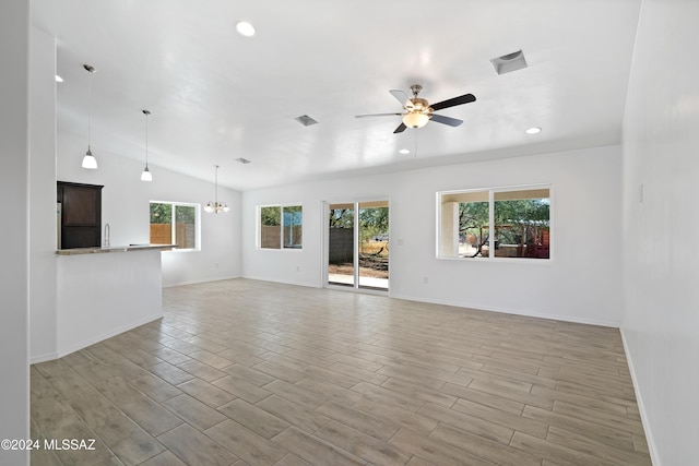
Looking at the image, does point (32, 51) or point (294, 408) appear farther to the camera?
point (32, 51)

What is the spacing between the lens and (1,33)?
4.31ft

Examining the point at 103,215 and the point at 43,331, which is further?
the point at 103,215

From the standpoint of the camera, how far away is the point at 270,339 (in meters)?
3.97

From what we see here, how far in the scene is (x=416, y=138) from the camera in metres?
4.87

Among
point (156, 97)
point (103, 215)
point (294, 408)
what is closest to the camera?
point (294, 408)

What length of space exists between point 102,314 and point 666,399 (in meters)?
5.14

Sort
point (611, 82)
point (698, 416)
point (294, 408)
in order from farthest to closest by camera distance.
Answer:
point (611, 82)
point (294, 408)
point (698, 416)

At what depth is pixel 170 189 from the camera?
7.99 metres

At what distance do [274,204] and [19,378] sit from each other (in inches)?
301

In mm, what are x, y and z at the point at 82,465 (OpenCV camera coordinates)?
(-1495, 1302, 1809)

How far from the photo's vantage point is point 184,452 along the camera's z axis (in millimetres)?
1921

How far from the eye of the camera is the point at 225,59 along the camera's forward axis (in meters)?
3.22

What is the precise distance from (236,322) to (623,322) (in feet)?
17.0

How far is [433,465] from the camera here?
1820mm

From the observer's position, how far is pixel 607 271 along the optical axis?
4.61 metres

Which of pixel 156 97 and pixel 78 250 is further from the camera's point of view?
pixel 156 97

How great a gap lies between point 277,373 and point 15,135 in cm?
249

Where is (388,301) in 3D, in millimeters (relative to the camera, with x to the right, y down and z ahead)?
(755, 1339, 6289)

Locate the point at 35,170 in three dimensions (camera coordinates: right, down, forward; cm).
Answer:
(-310, -61, 319)

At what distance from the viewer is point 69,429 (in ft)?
7.04

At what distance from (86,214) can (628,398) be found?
326 inches

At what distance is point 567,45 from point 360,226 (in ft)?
16.9
